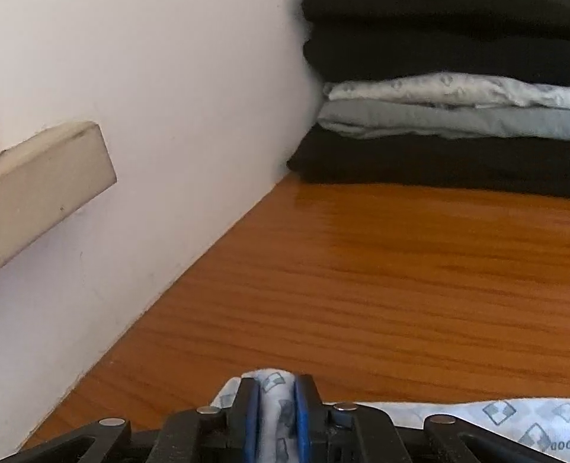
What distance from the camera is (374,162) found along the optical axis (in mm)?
342

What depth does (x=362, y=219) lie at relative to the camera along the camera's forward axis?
293 millimetres

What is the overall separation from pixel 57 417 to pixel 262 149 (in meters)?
0.237

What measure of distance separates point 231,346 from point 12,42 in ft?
0.564

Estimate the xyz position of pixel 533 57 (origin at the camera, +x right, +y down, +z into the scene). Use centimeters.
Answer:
(20.6, -15.1, 31.1)

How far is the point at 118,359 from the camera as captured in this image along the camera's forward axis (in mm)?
204

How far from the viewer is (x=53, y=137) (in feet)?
0.479

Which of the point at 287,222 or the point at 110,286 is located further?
the point at 287,222

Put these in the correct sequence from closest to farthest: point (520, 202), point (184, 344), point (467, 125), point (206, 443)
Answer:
point (206, 443), point (184, 344), point (520, 202), point (467, 125)

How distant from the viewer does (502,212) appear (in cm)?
27.5

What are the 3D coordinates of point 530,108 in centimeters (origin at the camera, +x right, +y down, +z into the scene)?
(20.1, -10.6, 31.8)

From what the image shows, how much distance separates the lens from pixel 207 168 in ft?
0.926

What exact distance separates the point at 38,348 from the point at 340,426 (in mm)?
145

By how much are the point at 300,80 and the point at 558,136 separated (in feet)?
0.746

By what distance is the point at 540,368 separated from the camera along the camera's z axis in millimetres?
159

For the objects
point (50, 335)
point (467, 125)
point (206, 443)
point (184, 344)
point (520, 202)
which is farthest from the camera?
point (467, 125)

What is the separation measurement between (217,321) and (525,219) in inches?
8.05

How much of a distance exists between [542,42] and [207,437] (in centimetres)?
37.8

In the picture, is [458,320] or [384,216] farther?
[384,216]

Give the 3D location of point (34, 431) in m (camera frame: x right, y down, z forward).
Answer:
(-0.116, 0.088, 0.165)

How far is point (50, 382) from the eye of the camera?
17.7 centimetres

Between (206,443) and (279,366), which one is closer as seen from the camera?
(206,443)

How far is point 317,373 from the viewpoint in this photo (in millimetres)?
180
